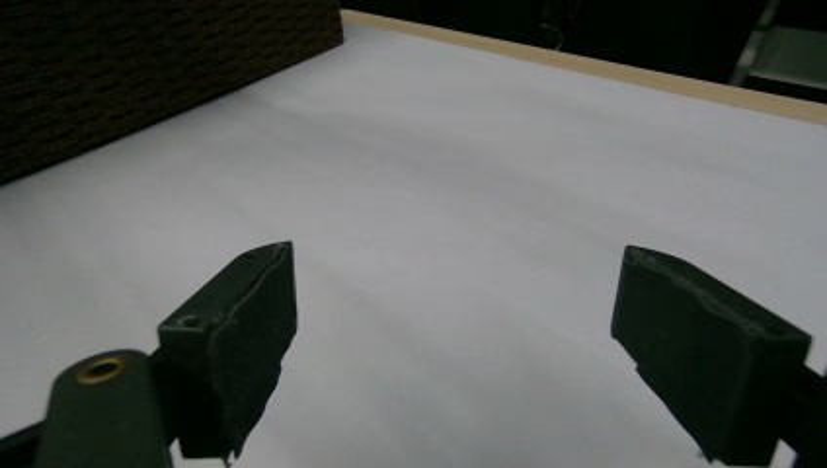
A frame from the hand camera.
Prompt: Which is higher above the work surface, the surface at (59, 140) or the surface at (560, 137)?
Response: the surface at (59, 140)

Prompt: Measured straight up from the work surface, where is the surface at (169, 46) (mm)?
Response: 60 mm

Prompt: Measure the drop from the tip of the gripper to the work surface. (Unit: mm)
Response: 97 mm

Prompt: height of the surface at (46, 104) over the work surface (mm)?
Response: 49 mm

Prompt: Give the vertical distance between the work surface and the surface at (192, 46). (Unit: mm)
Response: 54 mm

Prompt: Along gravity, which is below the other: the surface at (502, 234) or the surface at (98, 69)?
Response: the surface at (502, 234)

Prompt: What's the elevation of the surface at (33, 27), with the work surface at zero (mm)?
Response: 98 mm

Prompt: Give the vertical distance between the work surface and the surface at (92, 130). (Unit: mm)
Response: 19 mm

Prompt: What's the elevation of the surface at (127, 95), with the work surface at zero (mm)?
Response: 36 mm

